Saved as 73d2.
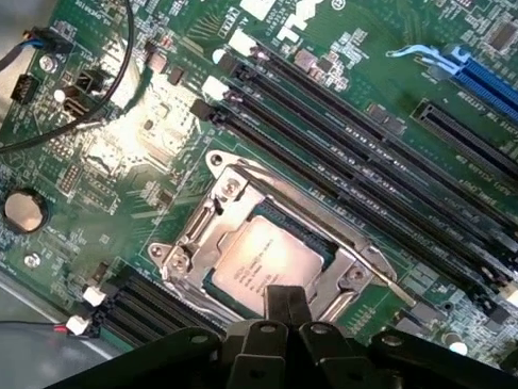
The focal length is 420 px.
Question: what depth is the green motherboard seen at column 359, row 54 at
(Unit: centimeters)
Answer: 16.8 cm

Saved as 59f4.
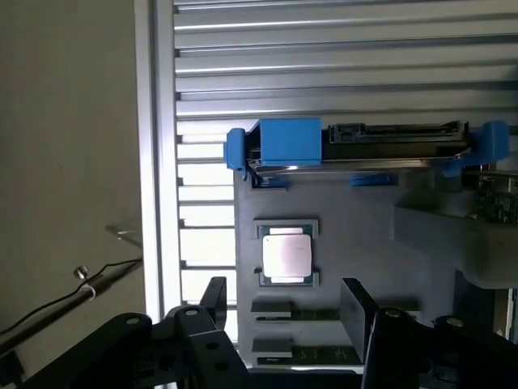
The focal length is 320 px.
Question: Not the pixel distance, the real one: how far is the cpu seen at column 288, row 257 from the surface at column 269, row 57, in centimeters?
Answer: 18.2 cm

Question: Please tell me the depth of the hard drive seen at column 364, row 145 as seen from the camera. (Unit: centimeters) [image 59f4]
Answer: 13.8 cm

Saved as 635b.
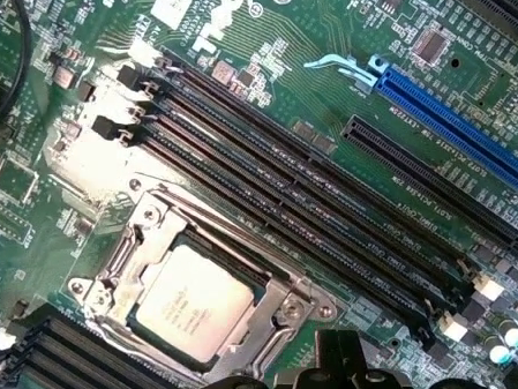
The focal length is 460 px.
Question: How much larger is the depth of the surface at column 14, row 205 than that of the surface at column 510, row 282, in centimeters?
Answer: 3.4 cm

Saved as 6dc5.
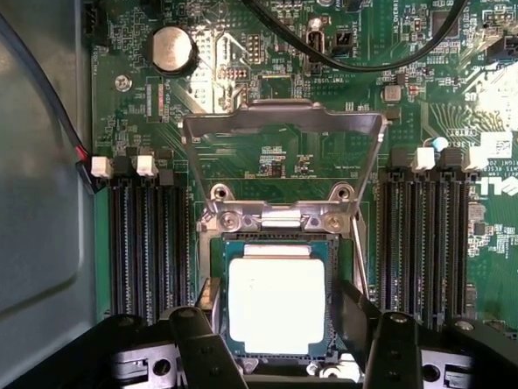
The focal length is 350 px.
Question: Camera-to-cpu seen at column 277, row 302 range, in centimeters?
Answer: 14.3 cm

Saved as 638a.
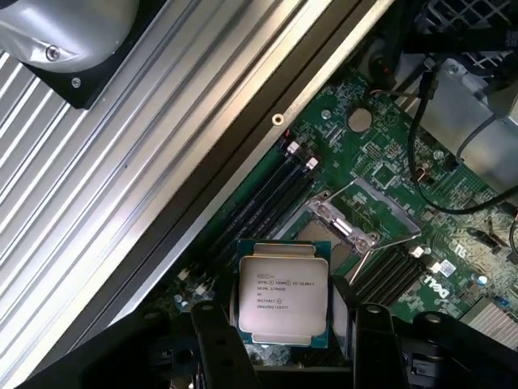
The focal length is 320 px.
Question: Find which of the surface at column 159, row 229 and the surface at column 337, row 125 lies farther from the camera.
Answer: the surface at column 337, row 125

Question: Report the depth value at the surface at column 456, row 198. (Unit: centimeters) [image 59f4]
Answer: 27.5 cm

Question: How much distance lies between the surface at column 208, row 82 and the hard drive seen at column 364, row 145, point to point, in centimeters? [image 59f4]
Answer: 20.1 cm

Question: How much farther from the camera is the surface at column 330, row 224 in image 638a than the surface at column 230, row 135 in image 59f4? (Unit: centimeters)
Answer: 14.7 cm

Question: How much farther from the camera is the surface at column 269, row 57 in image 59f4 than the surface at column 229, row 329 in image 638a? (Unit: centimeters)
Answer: 20.3 cm

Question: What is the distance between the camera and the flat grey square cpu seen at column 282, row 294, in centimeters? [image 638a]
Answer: 13.6 cm

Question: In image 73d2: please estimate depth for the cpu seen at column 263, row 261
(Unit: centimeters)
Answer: 19.1 cm

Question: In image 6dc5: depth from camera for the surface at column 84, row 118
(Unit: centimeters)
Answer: 16.0 cm

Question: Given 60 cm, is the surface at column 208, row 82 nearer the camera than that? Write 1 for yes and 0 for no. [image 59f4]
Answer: 1

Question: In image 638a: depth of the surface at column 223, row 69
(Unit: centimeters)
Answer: 30.1 cm

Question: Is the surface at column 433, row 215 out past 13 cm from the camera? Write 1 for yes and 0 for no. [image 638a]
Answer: 1

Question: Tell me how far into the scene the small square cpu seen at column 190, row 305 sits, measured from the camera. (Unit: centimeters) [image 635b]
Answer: 18.8 cm

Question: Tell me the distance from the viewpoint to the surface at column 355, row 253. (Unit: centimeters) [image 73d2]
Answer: 18.9 cm

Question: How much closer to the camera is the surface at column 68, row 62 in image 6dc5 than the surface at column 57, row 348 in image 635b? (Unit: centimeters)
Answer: 5.9 cm

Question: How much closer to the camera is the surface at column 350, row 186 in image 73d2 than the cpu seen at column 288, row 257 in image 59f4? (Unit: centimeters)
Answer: 9.7 cm

